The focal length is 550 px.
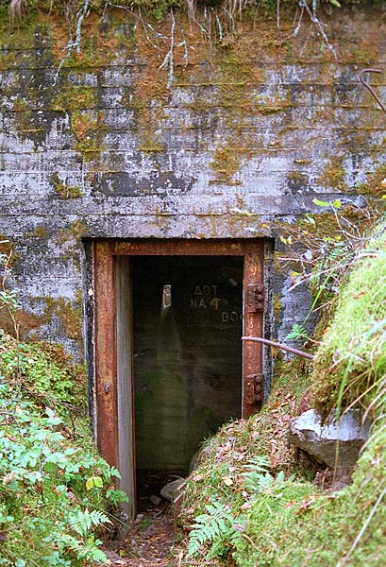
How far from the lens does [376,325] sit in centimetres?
201

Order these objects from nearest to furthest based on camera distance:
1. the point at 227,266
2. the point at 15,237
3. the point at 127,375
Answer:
the point at 15,237 → the point at 127,375 → the point at 227,266

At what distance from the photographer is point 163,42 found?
14.1ft

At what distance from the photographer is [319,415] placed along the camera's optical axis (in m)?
2.68

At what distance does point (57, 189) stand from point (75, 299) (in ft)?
3.01

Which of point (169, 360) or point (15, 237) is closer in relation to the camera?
point (15, 237)

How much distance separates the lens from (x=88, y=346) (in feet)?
15.4

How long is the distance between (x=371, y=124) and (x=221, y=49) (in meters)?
1.31

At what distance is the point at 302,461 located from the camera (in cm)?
299

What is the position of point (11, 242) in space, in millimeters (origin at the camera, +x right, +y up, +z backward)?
(-1528, 346, -4625)

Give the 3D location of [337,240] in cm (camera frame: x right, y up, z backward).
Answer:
(108, 32, -409)

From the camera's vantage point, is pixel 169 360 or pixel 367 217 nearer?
pixel 367 217

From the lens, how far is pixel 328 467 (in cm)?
259

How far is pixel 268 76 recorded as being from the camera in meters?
4.30

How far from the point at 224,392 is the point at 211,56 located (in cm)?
456

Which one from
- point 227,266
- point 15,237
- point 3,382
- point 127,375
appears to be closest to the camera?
point 3,382

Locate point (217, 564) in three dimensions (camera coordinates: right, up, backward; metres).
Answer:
(0.13, -1.53, -2.99)

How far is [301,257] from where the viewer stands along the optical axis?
4281 millimetres

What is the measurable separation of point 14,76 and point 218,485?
11.6 ft

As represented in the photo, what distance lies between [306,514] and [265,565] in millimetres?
298

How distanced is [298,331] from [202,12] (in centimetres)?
259

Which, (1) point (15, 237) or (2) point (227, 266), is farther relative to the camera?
(2) point (227, 266)

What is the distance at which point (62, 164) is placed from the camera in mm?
4484
